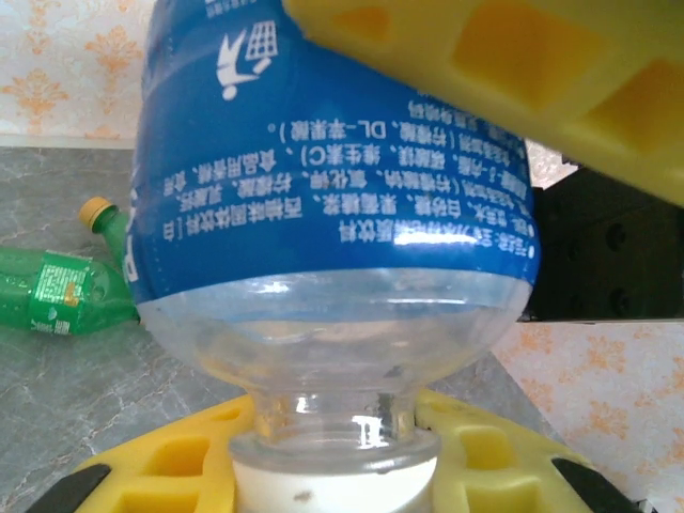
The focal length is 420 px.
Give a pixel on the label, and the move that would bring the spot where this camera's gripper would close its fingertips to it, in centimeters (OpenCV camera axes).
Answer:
(321, 171), offset (-0.3, -4.5, -4.2)

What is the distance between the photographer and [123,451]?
0.219 ft

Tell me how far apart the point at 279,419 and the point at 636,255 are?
0.269 ft

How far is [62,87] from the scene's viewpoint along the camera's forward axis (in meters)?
0.457

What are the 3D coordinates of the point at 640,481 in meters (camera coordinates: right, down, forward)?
(0.408, 0.301, 0.560)

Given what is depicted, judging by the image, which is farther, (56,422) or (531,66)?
(56,422)

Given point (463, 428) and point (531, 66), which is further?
point (463, 428)

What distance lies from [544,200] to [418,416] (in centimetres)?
7.9

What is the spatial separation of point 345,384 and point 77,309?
1.032ft

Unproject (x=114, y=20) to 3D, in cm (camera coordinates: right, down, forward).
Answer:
(-23.3, -24.9, 43.7)

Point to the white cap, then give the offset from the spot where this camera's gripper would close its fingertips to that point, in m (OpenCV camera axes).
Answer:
[333,483], offset (-0.002, -0.007, -0.042)

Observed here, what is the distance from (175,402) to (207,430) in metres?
0.305

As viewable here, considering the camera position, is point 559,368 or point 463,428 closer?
point 463,428

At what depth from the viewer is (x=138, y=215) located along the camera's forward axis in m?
0.065

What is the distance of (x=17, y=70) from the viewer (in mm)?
421

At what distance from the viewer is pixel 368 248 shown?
0.050m

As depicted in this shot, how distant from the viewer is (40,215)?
395mm

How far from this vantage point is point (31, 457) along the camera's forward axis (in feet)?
0.903

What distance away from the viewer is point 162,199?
0.061 meters
